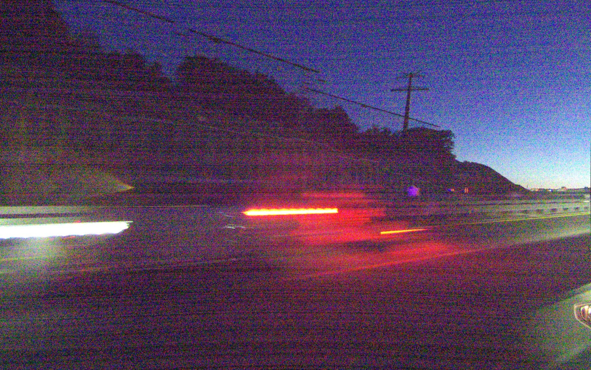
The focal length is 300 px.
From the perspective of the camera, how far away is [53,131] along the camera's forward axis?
133 feet

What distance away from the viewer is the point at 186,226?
4686 mm

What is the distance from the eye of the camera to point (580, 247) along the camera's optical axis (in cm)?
822

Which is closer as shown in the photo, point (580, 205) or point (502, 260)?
point (502, 260)

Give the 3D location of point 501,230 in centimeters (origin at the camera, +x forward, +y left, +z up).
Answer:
(1089, -732, -150)

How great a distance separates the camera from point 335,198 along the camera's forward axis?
6.41m

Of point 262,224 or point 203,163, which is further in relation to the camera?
point 203,163

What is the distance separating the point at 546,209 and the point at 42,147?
53.1m

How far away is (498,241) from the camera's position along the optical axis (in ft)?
28.5

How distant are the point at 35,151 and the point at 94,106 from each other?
980cm

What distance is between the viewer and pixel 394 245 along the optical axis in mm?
7881

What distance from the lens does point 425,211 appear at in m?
8.17

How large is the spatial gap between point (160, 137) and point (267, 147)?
18.9m

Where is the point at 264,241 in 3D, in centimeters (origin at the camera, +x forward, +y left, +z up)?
(533, 59, -91)

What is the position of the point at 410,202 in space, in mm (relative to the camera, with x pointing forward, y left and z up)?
(7959, -2969, -389)

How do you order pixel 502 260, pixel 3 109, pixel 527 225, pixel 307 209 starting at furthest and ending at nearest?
pixel 3 109
pixel 527 225
pixel 502 260
pixel 307 209

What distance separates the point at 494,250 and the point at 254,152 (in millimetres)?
50957

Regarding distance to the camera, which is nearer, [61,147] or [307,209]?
[307,209]

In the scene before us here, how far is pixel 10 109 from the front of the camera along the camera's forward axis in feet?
125

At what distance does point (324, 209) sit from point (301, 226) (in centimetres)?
63

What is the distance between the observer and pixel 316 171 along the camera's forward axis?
62.9m

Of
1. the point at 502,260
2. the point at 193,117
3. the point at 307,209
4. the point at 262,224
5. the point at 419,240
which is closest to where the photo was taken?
the point at 262,224

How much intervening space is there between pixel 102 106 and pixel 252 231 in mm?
50567
